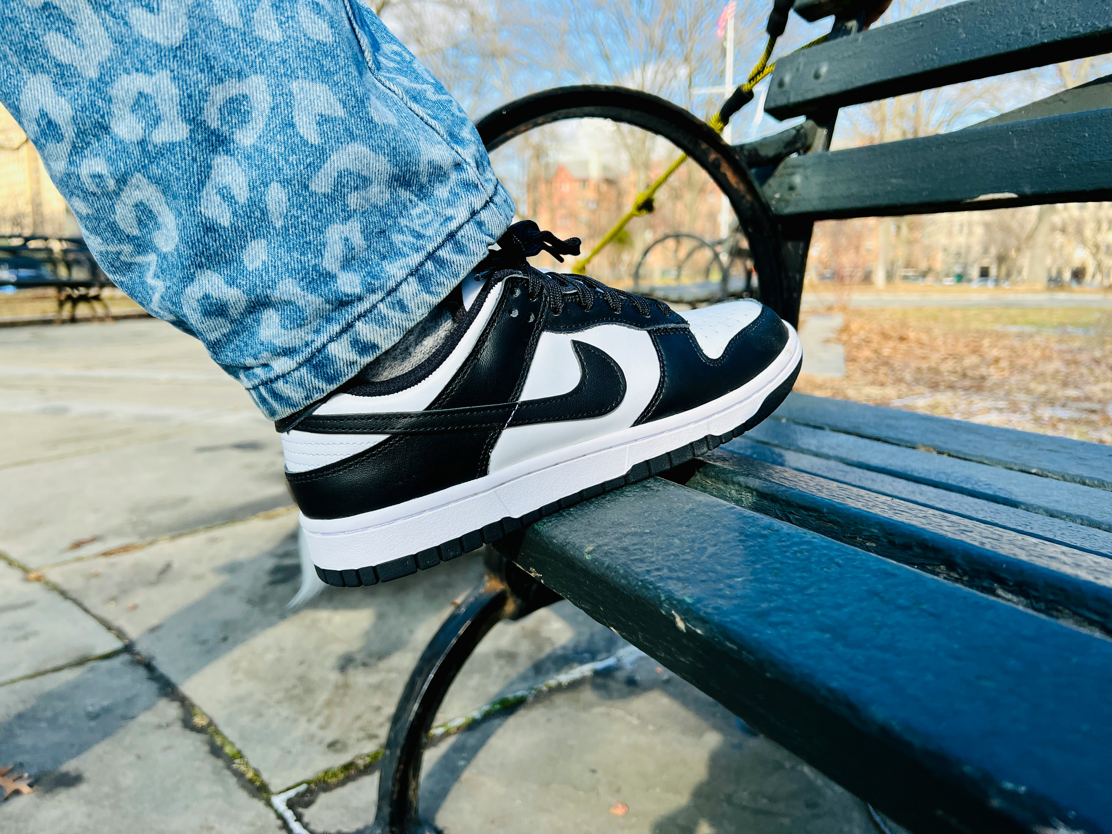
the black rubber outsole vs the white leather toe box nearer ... the black rubber outsole
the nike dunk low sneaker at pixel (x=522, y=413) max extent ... 10.6 inches
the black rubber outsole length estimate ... 10.4 inches
